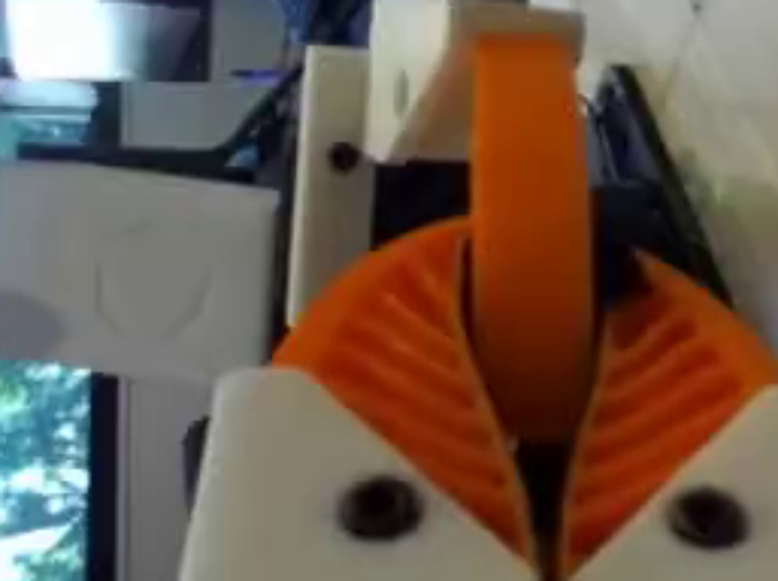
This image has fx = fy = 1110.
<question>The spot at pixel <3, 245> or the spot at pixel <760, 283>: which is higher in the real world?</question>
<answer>spot at pixel <3, 245></answer>
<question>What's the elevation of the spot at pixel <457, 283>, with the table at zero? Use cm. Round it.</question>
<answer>19</answer>
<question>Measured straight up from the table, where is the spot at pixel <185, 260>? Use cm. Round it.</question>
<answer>22</answer>
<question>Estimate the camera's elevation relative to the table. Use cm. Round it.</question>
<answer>24</answer>
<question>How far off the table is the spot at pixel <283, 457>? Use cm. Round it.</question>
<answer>22</answer>
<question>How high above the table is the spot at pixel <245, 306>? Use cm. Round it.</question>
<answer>20</answer>
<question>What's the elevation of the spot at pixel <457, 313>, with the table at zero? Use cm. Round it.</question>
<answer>19</answer>
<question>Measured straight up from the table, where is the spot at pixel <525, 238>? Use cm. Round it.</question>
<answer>18</answer>
